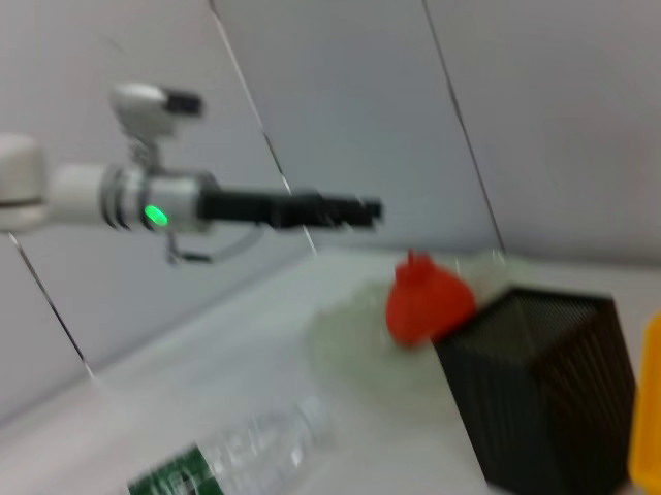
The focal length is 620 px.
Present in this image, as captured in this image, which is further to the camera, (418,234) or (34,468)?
(418,234)

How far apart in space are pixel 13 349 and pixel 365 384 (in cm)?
57.4

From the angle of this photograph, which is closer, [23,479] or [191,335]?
[23,479]

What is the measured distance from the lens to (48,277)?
0.887 m

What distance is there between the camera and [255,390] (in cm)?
63.4

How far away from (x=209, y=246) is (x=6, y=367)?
1.077ft

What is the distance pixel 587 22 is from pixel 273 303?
0.506 meters

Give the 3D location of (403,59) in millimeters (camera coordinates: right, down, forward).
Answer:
(75, -217, 715)

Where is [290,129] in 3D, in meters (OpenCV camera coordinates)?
(-0.073, -0.187, 0.974)

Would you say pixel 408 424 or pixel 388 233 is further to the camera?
pixel 388 233

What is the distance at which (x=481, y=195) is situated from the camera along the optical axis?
73.3 cm

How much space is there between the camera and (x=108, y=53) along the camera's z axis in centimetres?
89.7

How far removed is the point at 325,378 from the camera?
0.585 m

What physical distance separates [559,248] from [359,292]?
0.220 m

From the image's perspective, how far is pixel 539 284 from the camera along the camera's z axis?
60.2 cm

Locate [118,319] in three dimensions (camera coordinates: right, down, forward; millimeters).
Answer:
(-328, 105, 942)

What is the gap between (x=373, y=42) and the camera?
2.428 feet

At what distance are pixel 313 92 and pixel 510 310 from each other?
0.572 metres

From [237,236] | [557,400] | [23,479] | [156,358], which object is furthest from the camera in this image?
[237,236]

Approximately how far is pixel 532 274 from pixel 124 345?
612 millimetres

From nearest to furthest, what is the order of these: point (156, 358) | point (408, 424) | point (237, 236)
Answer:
point (408, 424), point (156, 358), point (237, 236)

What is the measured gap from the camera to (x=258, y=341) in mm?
748

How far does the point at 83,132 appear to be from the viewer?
0.890 metres
